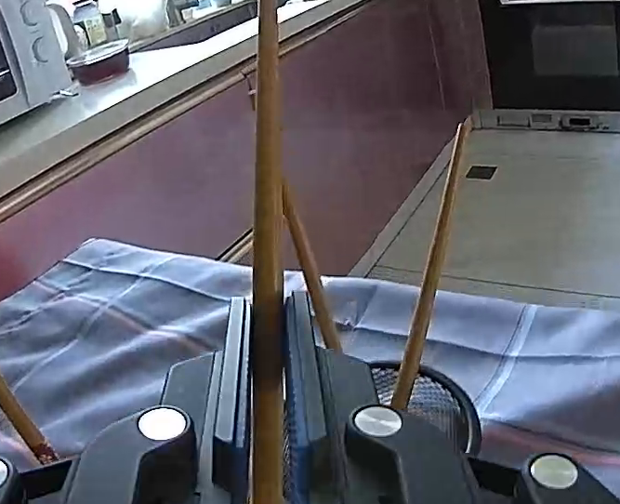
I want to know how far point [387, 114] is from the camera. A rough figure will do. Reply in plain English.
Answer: The depth is 1.7m.
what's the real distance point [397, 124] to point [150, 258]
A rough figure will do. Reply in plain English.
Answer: They're about 1.3m apart.
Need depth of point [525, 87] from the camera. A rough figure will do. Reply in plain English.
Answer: Around 2.2m.
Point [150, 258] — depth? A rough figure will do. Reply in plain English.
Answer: Close to 0.6m.
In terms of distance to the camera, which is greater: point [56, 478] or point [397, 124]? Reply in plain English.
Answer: Point [397, 124], it's more distant.
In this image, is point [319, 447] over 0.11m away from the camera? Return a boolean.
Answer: False
